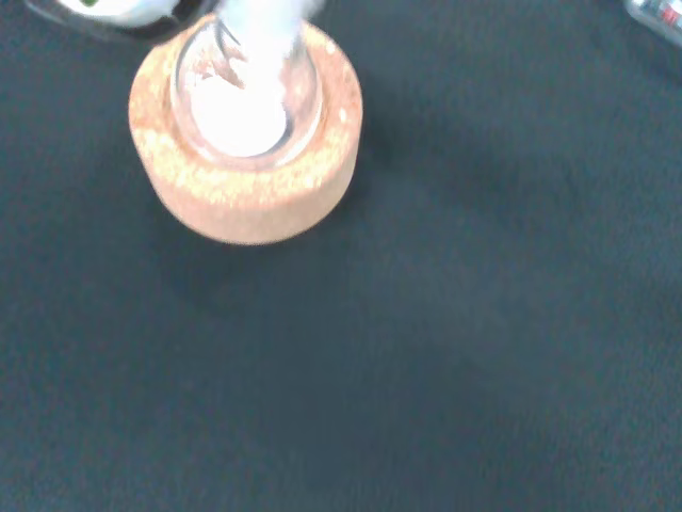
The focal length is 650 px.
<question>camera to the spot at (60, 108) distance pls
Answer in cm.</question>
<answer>24.8</answer>
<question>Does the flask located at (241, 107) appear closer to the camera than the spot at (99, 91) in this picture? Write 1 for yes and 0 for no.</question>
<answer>1</answer>
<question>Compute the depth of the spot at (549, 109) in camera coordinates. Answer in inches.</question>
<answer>10.4</answer>
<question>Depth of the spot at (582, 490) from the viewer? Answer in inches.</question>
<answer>8.4</answer>
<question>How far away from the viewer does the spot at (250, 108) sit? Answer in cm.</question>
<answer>21.0</answer>
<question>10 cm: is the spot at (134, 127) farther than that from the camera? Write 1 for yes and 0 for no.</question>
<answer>1</answer>
